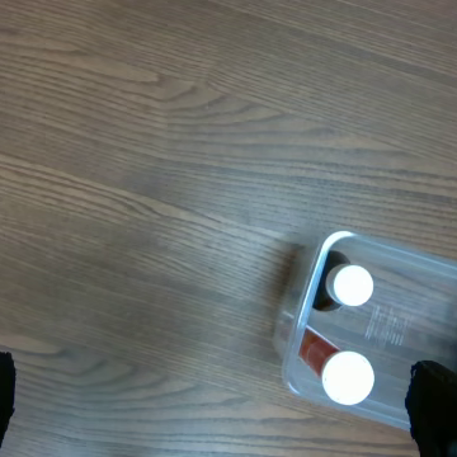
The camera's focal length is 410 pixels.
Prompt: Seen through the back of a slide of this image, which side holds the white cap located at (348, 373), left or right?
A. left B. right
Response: A. left

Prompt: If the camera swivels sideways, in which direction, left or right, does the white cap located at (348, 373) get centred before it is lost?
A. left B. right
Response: B. right

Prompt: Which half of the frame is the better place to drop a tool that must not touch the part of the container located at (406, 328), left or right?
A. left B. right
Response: A. left

